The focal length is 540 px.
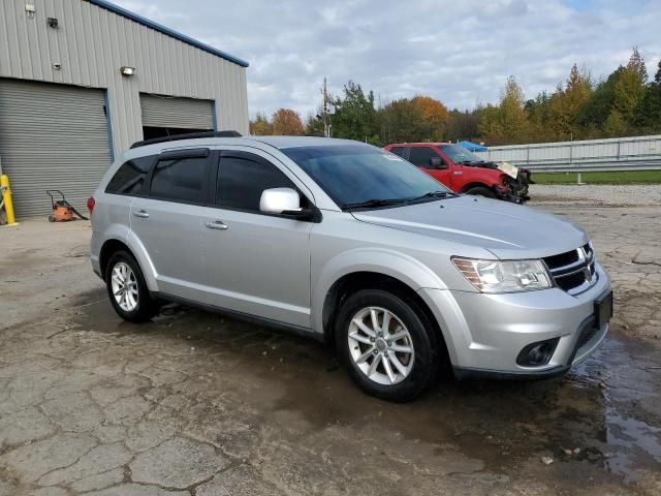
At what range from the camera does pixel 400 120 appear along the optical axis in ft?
220

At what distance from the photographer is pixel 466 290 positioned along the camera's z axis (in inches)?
122

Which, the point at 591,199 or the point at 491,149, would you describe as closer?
the point at 591,199

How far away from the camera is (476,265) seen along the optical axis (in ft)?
10.2

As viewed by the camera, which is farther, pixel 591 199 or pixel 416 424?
pixel 591 199

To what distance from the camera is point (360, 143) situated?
16.7 ft

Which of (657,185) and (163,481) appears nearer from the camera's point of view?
(163,481)

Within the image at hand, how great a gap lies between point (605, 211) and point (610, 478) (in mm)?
11571

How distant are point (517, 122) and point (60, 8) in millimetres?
51623

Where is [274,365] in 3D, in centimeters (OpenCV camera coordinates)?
(-45, 93, 431)

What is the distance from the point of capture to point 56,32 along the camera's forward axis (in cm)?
1498

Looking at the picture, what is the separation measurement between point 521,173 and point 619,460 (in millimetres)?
10936

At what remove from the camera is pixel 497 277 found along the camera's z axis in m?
3.09

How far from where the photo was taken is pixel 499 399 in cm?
361

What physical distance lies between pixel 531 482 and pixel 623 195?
642 inches

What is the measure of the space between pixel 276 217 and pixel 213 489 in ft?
6.37

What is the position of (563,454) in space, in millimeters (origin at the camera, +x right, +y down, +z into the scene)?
(1264, 1118, 2947)

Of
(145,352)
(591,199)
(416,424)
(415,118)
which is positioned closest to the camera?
(416,424)

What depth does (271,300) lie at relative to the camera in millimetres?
4098

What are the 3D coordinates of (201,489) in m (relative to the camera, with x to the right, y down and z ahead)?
(-0.64, 1.21, 2.72)

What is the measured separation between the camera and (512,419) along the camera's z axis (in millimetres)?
3346

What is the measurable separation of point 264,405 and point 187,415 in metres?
0.50

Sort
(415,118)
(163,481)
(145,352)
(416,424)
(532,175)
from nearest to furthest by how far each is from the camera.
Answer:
1. (163,481)
2. (416,424)
3. (145,352)
4. (532,175)
5. (415,118)
